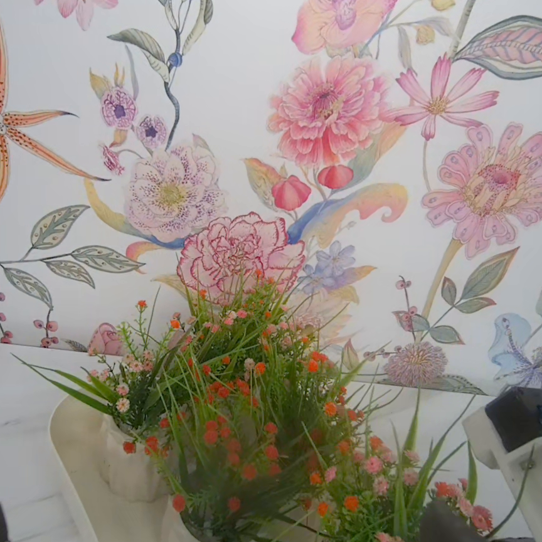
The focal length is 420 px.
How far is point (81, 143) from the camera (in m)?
0.46
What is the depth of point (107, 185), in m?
0.48
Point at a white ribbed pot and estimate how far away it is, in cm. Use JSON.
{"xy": [133, 479], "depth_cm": 40.8}
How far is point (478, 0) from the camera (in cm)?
39.4
